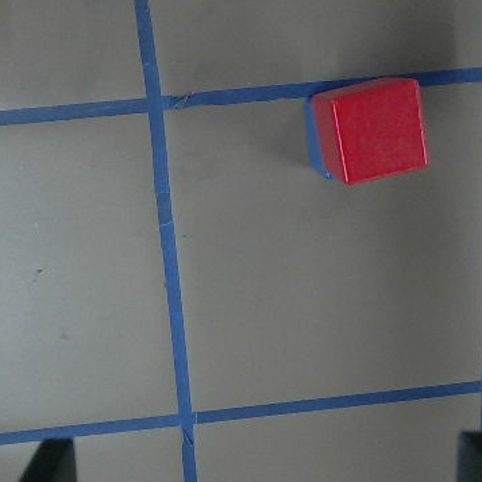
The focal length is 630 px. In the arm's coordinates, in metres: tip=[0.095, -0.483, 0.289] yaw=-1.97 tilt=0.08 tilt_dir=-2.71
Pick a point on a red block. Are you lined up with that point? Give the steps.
Red block: at (370, 130)
Going straight down, the gripper lands at: (209, 236)
Gap right in the image ≈ 0.086 m
Gap up in the image ≈ 0.075 m
Image right, in the arm's axes = (cos(yaw), sin(yaw)) = (cos(-1.97), sin(-1.97)) = (-0.389, -0.921)
Image up, in the arm's axes = (-sin(yaw), cos(yaw)) = (0.921, -0.389)
Move = gap right · image right + gap up · image up = 0.086 · (-0.389, -0.921) + 0.075 · (0.921, -0.389) = (0.036, -0.108) m
New position = tip + move = (0.095, -0.483) + (0.036, -0.108) = (0.131, -0.591) m
Distance to move = √(0.036² + (-0.108)²) = 0.114 m
Lined up (within 0.02 m)? 0.114 ≥ 0.02, so no
